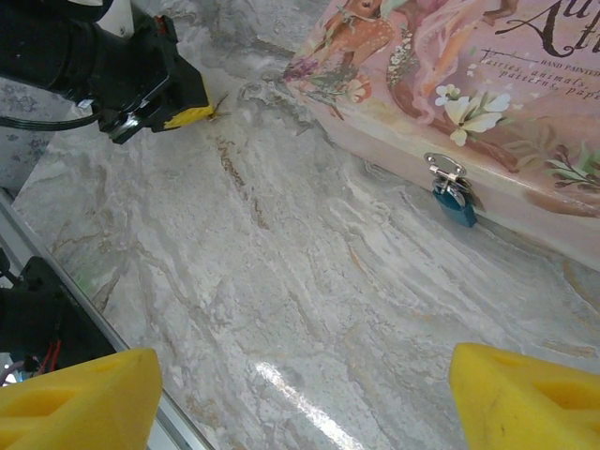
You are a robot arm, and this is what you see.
In this image, the depth of pixel x=486, y=272 is roughly 23 centimeters.
In this image, the depth of the small blue padlock at x=455, y=202 is roughly 22 centimeters.
In this image, the depth of pixel x=341, y=267 is roughly 28 centimeters.
In this image, the depth of the pink illustrated box at x=487, y=102 is roughly 18 centimeters.
In this image, the depth of pixel x=242, y=67 is roughly 39 centimeters.
In this image, the depth of pixel x=101, y=147 is roughly 47 centimeters.
Going straight from the small blue padlock at x=455, y=202 to the pink illustrated box at x=487, y=102 covers 6 centimeters.
